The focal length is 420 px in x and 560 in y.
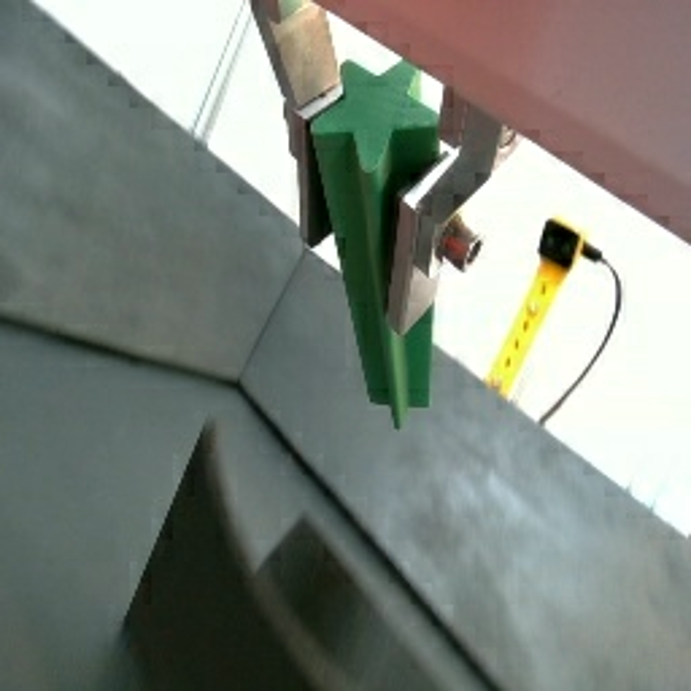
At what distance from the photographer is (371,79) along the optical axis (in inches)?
5.35

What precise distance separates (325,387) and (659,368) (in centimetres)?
37.5

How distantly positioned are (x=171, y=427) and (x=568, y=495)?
35.0 cm

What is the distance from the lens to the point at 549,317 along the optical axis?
0.548m

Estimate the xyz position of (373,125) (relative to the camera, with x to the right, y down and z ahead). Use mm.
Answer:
(11, -48, 121)

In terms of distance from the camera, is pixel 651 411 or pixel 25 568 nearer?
pixel 25 568

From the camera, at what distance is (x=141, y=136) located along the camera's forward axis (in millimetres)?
411

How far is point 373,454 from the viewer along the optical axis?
41.4 centimetres

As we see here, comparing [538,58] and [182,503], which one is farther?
[182,503]

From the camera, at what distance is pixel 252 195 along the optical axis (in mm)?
542

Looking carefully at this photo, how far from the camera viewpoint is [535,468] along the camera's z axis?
0.402 meters

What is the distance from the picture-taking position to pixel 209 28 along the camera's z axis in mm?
945

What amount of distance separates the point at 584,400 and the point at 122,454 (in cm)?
49.5

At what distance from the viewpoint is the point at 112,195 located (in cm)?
37.3

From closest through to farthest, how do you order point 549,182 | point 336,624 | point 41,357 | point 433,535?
point 336,624
point 41,357
point 433,535
point 549,182

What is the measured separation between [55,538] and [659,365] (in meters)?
0.566

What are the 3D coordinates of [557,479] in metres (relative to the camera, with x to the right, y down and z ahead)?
(0.207, 0.092, 0.395)

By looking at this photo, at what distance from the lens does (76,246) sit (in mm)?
339

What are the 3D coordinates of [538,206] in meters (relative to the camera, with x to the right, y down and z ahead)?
(0.274, -0.145, 0.572)

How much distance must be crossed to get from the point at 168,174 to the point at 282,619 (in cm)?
38.6

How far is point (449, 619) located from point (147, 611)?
237 millimetres

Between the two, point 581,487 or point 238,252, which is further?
point 238,252

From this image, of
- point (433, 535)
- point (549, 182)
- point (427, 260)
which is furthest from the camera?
point (549, 182)
